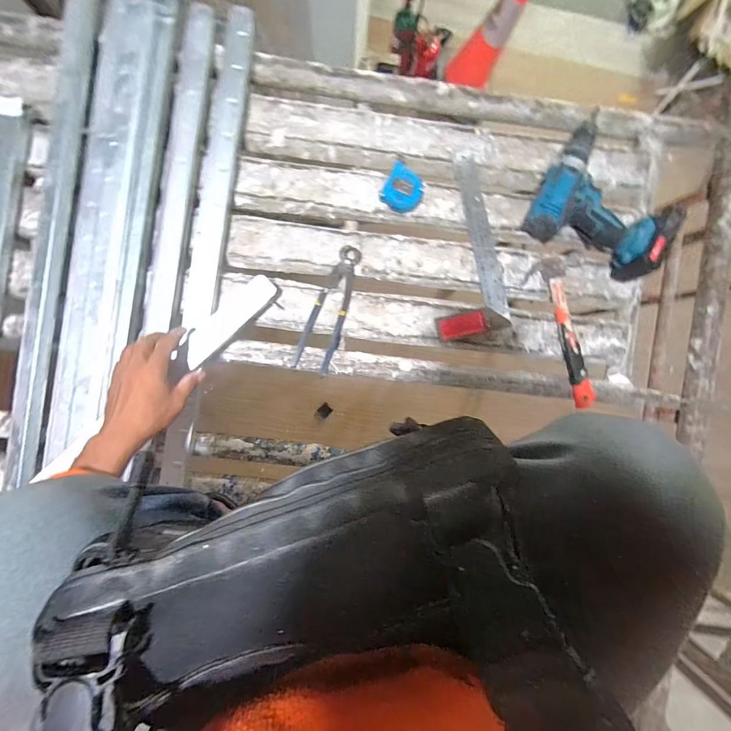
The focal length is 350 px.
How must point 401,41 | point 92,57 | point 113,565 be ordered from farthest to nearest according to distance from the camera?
point 401,41
point 92,57
point 113,565

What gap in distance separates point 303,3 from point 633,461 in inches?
72.28

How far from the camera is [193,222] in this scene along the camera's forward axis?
1.834 feet

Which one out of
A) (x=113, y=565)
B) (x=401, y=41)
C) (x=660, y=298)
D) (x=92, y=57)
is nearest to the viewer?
(x=113, y=565)

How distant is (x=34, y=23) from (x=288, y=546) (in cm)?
84.9

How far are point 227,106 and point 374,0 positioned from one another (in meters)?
1.863

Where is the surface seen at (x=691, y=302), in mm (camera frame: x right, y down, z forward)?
(617, -119, 670)

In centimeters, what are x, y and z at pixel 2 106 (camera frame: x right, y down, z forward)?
(-54.7, -39.0, 53.4)

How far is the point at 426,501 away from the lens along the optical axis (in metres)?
0.161

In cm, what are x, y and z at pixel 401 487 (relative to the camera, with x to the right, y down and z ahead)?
(1.8, 6.0, 17.3)

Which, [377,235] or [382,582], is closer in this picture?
[382,582]

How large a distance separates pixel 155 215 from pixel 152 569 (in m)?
0.567

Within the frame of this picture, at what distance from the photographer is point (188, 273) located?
56.3 cm

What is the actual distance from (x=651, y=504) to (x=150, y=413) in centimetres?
48.1

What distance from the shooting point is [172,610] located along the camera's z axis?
156mm

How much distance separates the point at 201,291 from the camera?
55.4cm

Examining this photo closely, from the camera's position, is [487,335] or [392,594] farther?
[487,335]

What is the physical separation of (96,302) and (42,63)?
0.397m

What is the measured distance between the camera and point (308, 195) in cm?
58.1

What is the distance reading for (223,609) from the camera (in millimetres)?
163

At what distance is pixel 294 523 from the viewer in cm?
17.2

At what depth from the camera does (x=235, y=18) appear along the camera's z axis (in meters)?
0.534

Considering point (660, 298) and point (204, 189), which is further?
point (660, 298)
